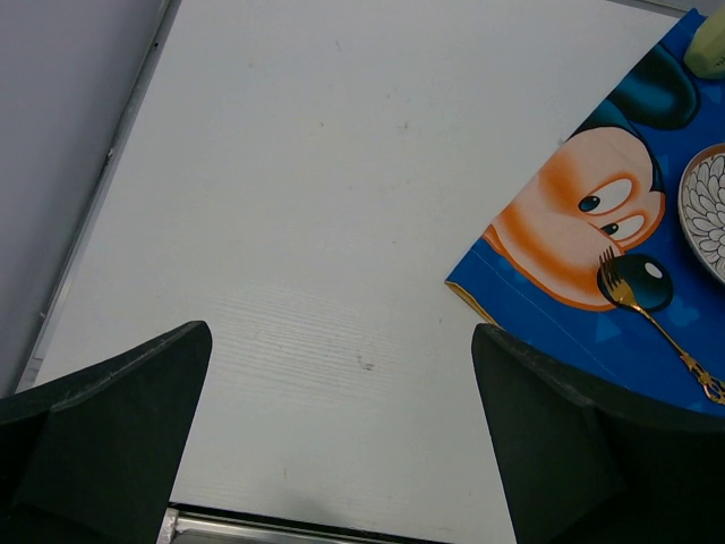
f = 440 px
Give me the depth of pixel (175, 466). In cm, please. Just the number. 12.2
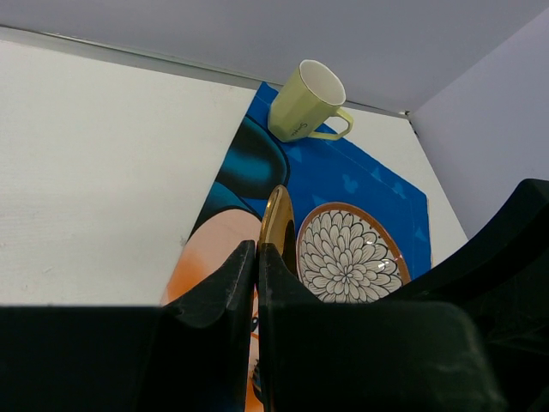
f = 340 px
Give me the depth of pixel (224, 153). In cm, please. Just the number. 46.4
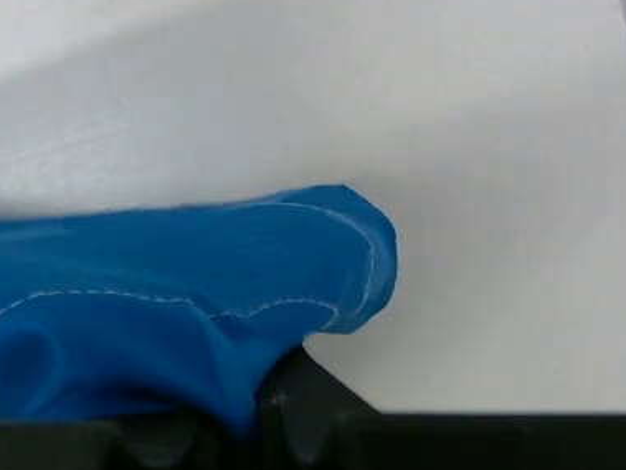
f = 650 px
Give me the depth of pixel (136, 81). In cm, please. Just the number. 30.7
